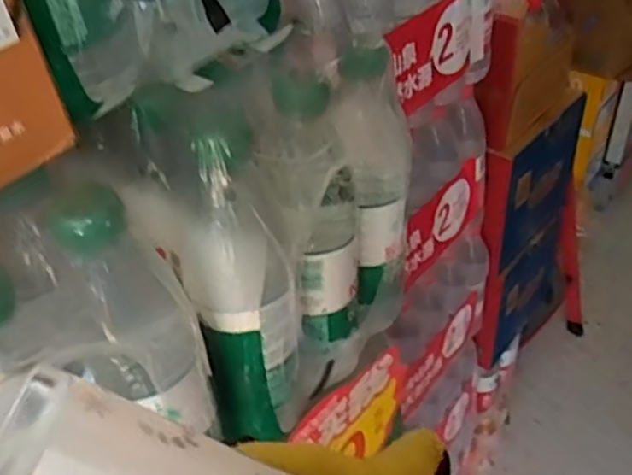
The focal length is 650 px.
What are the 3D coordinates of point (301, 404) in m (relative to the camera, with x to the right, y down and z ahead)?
(-0.010, 0.112, 0.436)

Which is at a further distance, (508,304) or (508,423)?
(508,423)

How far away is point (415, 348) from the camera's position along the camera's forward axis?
2.958 ft

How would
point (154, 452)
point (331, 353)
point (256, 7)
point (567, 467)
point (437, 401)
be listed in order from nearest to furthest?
point (154, 452) → point (256, 7) → point (331, 353) → point (437, 401) → point (567, 467)

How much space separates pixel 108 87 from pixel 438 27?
42.0 cm

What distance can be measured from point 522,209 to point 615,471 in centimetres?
93.1

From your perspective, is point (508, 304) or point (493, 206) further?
point (508, 304)

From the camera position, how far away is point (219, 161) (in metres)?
0.33

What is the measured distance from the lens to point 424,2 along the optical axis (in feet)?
2.11

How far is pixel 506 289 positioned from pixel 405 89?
0.52 m

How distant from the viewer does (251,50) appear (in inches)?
15.54

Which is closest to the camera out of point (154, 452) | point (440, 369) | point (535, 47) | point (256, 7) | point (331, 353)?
point (154, 452)

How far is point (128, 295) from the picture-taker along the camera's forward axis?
31.2 cm

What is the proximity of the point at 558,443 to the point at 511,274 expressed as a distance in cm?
79.9

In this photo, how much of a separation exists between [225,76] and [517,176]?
64.8 cm

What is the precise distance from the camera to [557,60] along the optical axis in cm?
89.4

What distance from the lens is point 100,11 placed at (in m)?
0.32

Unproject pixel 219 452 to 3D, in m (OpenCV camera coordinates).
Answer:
(-0.026, 0.057, 0.174)

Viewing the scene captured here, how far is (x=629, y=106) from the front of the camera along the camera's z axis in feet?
6.80

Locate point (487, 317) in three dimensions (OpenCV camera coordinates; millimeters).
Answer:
(281, 131, 1069)

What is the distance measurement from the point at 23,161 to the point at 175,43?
0.11 meters

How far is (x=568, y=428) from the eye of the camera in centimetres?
166.5

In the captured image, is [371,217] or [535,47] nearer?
[371,217]
